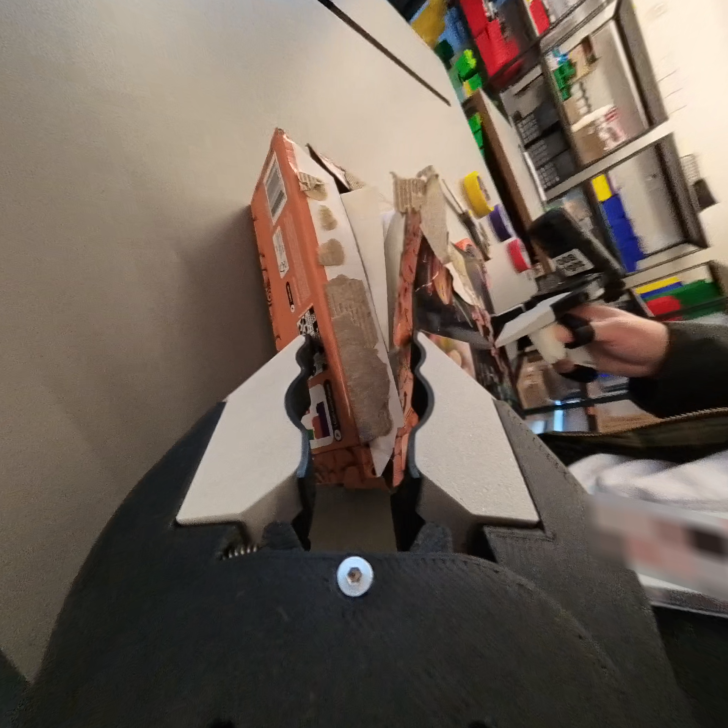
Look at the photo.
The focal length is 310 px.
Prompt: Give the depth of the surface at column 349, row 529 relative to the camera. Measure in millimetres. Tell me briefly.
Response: Close to 200 millimeters.

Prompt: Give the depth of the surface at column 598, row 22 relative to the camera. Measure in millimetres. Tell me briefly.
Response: Close to 3235 millimeters.

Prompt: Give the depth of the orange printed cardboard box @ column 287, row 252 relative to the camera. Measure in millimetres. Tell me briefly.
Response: Close to 169 millimeters.

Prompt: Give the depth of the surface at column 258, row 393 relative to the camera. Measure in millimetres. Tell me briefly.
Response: Close to 97 millimeters.

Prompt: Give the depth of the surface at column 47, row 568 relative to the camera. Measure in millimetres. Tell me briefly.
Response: Close to 104 millimeters.

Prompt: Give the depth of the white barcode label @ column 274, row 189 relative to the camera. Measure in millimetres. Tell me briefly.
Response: Close to 177 millimeters.

